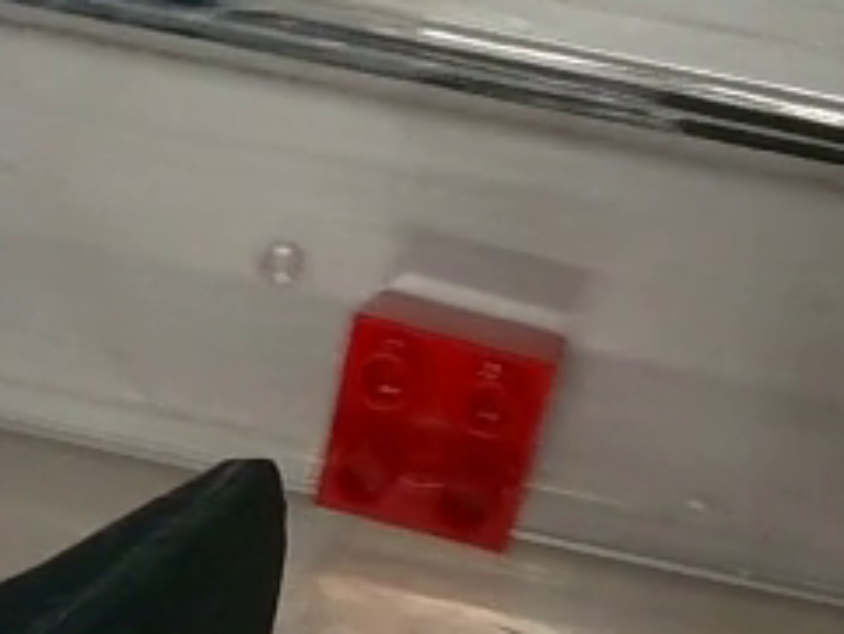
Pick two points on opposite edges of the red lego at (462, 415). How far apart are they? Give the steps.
Actual span ≈ 3.2 cm
Opposite edges: (336, 383), (543, 436)
Span in the image = sqrt((543 - 336)^2 + (436 - 383)^2) = 214 px
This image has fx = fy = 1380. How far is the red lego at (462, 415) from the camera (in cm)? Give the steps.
Distance from the camera = focal length * actual span / span in the image = 1380 * 3.2 / 214 = 20.6 cm
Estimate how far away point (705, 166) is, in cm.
21.7
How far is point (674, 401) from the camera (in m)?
0.226
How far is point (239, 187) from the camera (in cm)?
22.3
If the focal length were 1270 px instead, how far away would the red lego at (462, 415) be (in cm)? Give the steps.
Distance from the camera = focal length * actual span / span in the image = 1270 * 3.2 / 214 = 19.0 cm
